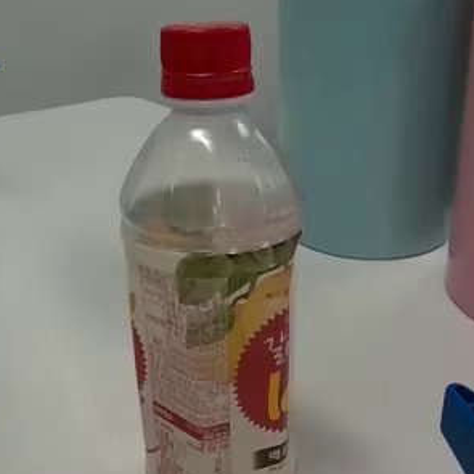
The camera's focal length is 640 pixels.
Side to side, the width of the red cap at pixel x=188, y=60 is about 2.9 centimetres.
